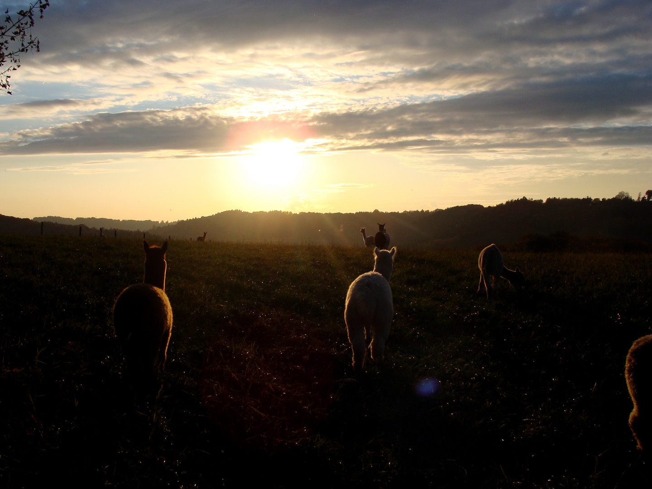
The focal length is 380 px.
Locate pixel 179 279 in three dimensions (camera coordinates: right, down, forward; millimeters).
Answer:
(-3853, 923, 10055)

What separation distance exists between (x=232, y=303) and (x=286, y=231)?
4704 centimetres

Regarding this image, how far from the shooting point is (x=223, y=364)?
6.08 metres

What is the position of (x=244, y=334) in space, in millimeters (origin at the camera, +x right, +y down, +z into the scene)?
(-1575, 1732, 7367)

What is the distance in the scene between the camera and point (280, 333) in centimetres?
742

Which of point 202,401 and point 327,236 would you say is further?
point 327,236

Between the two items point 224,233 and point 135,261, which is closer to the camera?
point 135,261

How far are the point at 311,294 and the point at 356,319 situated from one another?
13.2 ft

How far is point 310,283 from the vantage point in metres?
11.0

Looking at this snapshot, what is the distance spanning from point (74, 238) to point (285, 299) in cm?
1044

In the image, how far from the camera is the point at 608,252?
57.8ft

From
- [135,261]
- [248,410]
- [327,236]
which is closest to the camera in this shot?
[248,410]

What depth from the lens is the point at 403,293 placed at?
1051cm

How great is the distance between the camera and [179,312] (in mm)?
7879

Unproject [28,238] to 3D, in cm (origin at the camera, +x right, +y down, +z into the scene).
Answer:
(-1043, -20, 1341)

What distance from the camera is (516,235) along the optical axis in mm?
50438

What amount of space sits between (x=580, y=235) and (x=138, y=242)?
129 ft

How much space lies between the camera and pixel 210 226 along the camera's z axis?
72750 millimetres

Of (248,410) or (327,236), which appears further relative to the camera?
(327,236)

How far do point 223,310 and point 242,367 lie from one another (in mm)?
2513

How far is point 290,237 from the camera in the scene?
43.3 metres

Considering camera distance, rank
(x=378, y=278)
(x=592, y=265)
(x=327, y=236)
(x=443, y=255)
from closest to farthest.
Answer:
(x=378, y=278) < (x=592, y=265) < (x=443, y=255) < (x=327, y=236)

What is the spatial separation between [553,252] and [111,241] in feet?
62.1
